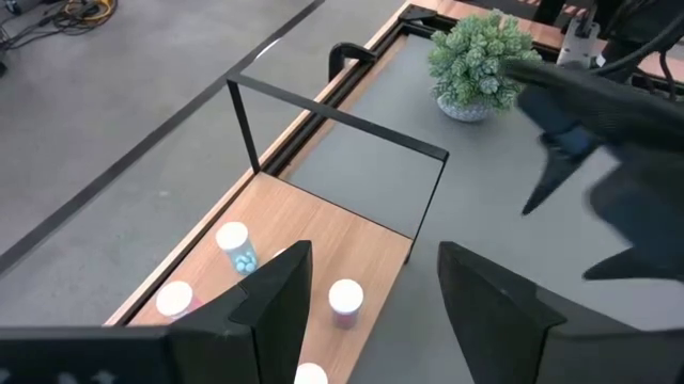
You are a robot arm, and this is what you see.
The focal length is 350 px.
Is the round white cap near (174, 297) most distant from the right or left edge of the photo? Right
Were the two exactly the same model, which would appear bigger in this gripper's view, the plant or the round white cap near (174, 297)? The round white cap
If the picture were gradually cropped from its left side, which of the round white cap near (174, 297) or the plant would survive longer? The plant
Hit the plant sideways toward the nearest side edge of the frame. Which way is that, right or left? Right
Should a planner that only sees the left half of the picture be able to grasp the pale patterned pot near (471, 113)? No
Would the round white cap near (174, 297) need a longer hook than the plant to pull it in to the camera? No
